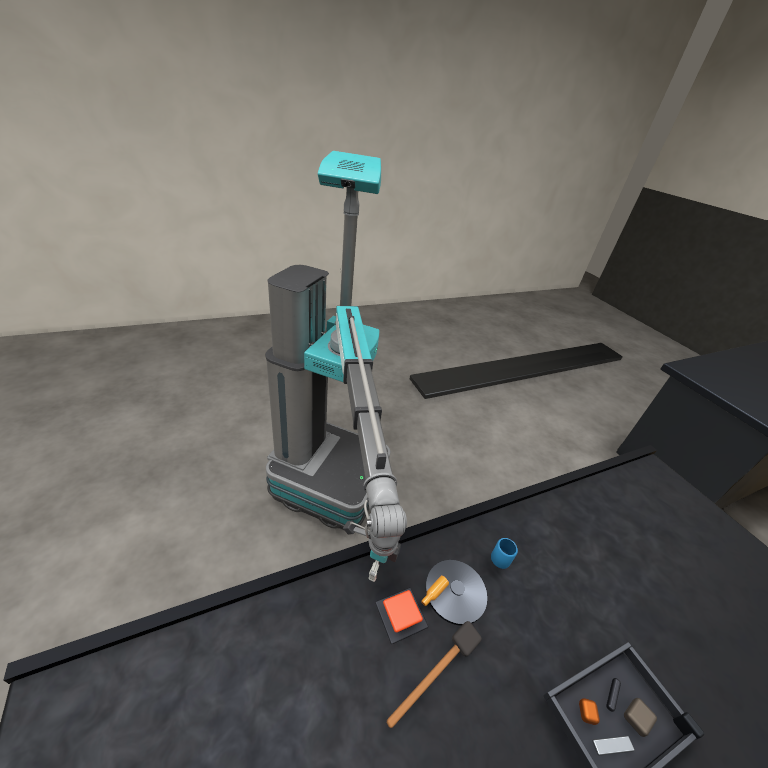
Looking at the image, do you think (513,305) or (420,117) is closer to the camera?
(420,117)

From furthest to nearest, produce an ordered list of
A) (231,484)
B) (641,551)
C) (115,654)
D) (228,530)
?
(231,484) → (228,530) → (641,551) → (115,654)

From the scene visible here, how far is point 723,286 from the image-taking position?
3902 millimetres

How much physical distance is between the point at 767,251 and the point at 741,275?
26.6cm

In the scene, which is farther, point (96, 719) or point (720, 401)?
point (720, 401)

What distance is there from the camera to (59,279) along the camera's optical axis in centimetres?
294.3

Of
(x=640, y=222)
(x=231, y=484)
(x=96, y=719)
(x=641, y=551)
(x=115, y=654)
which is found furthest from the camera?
(x=640, y=222)

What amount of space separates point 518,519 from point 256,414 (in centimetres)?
197.6

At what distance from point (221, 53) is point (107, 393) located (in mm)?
2428

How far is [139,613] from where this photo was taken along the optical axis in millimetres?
1629

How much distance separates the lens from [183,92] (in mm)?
2590

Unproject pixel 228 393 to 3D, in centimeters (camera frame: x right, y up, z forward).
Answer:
(-114.1, -7.0, 279.7)

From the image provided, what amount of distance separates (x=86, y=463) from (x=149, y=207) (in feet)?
6.35

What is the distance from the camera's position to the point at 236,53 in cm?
257.9

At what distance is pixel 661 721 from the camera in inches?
32.31

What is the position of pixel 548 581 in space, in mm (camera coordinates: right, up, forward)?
(452, -543, 1048)

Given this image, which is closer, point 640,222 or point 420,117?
point 420,117

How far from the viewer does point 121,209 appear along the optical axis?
283.6 centimetres

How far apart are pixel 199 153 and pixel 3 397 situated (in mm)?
2149

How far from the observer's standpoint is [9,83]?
2.27 meters

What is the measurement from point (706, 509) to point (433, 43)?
141.85 inches

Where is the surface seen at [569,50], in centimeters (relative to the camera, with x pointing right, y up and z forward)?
(167.2, 300.6, 343.5)

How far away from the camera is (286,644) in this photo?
86.1 centimetres
